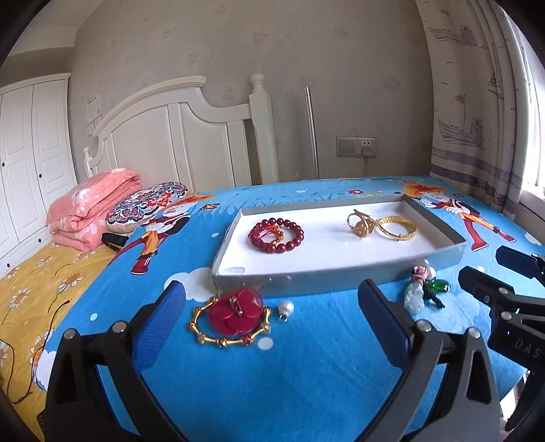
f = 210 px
1. Figure out whether the white headboard at (170,136) or the red flower brooch at (236,311) is nearer the camera.
A. the white headboard B. the red flower brooch
B.
2. Can you measure the shallow grey tray at (341,277) to the patterned pillow at (146,206)?
A. 43.7 inches B. 9.8 inches C. 16.2 inches D. 26.6 inches
D.
3. Estimate how far from the lens the shallow grey tray at (341,277) is.
A. 12.9 inches B. 4.0 inches C. 7.2 inches D. 23.2 inches
C.
4. What depth would a depth sensor at the camera report for the folded pink quilt at (92,207)?
A. 17.9 inches B. 28.6 inches C. 72.7 inches D. 45.6 inches
B.
5. Give the depth of the pearl at (285,308) relative to the camera.
A. 4.2 inches B. 6.8 inches
B.
6. Of the spot at (417,269) and the spot at (354,384), which sits deeper in the scene?
A. the spot at (417,269) B. the spot at (354,384)
A.
7. quick check: the green stone at (438,286) or the patterned pillow at (146,206) closer to cam?
A. the green stone B. the patterned pillow
A.
